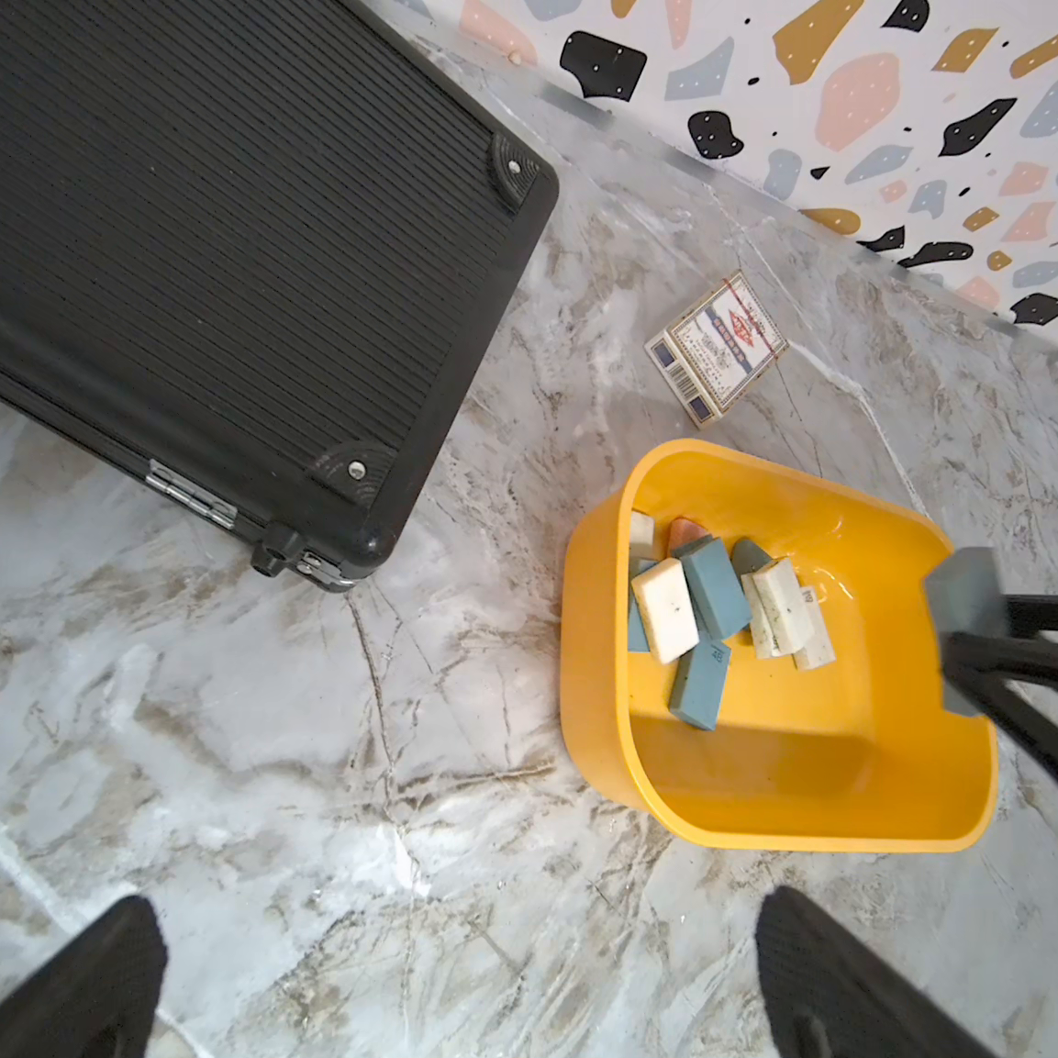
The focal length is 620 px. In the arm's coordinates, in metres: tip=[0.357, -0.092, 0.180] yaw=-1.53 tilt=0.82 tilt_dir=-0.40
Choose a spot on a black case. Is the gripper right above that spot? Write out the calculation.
Black case: at (185, 216)
Where the gripper would land: (286, 816)
Gap right in the picture ≈ -0.055 m
Gap up in the picture ≈ 0.189 m
Picture right, in the arm's axes = (cos(yaw), sin(yaw)) = (cos(-1.53), sin(-1.53)) = (0.041, -0.999)
Picture up, in the arm's axes = (-sin(yaw), cos(yaw)) = (0.999, 0.041)
Move = gap right * picture right + gap up * picture up = -0.055 * (0.041, -0.999) + 0.189 * (0.999, 0.041) = (0.187, 0.063) m
Target = tip + move = (0.357, -0.092) + (0.187, 0.063) = (0.544, -0.029) m
Distance to move = sqrt(0.187^2 + 0.063^2) = 0.197 m
Lined up (within 0.02 m)? 0.197 >= 0.02, so no
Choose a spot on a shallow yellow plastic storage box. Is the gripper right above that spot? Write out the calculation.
Shallow yellow plastic storage box: at (840, 762)
Where the gripper would land: (286, 816)
Gap right in the picture ≈ 0.313 m
Gap up in the picture ≈ 0.014 m
Picture right, in the arm's axes = (cos(yaw), sin(yaw)) = (cos(-1.53), sin(-1.53)) = (0.041, -0.999)
Picture up, in the arm's axes = (-sin(yaw), cos(yaw)) = (0.999, 0.041)
Move = gap right * picture right + gap up * picture up = 0.313 * (0.041, -0.999) + 0.014 * (0.999, 0.041) = (0.027, -0.312) m
Target = tip + move = (0.357, -0.092) + (0.027, -0.312) = (0.384, -0.404) m
Distance to move = sqrt(0.027^2 + (-0.312)^2) = 0.313 m
Lined up (within 0.02 m)? 0.313 >= 0.02, so no
